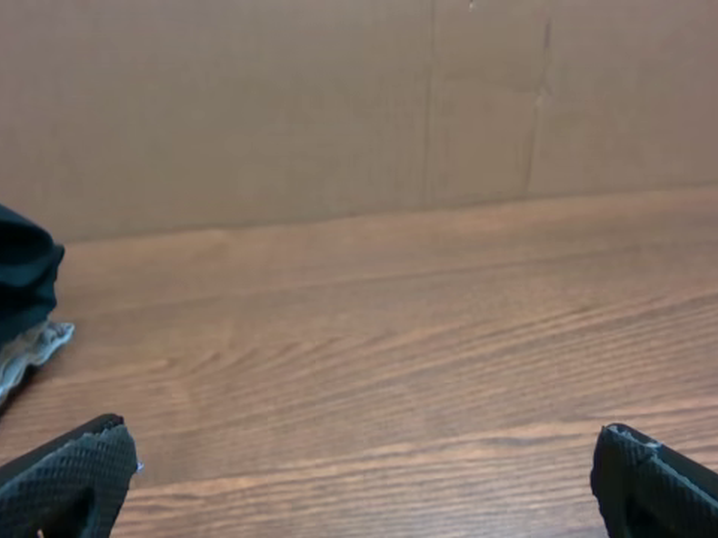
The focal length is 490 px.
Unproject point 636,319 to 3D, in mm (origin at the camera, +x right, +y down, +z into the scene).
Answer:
(240, 43, 415)

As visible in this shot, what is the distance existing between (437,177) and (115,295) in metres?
0.400

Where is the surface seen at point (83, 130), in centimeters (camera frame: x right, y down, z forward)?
(-30.7, -15.4, 54.0)

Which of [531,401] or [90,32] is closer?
[531,401]

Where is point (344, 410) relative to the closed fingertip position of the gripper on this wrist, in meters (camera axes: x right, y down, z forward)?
(-0.010, 0.064, 0.241)

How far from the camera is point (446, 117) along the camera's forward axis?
23.39 inches

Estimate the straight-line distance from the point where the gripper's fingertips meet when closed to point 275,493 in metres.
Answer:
0.214

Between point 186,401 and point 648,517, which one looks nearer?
point 648,517

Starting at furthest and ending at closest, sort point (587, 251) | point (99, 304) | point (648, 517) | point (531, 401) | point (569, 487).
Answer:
point (587, 251), point (99, 304), point (531, 401), point (569, 487), point (648, 517)

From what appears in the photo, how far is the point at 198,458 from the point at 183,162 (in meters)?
0.377

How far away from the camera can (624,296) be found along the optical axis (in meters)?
0.446

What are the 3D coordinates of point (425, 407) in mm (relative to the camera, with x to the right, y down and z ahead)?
(46, 96, 336)

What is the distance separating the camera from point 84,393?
1.178 feet

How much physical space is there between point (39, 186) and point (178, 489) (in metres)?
0.443

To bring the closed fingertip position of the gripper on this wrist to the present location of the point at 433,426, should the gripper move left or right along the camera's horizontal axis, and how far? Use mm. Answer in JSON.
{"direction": "right", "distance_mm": 48}

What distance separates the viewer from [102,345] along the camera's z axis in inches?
16.14

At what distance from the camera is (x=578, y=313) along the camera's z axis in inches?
16.82

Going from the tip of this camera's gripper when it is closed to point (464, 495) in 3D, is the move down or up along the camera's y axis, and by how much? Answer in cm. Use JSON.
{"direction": "down", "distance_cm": 9.5}

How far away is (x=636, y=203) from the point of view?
0.639 metres

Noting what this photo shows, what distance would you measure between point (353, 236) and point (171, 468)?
0.343 m

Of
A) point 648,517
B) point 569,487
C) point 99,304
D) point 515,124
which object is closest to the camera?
point 648,517

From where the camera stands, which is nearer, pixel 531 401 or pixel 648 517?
pixel 648 517

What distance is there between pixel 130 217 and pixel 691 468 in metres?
0.623

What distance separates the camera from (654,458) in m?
0.076

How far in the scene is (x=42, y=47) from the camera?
19.64 inches

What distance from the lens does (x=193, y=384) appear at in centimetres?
36.3

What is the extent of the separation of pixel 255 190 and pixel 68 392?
0.317 metres
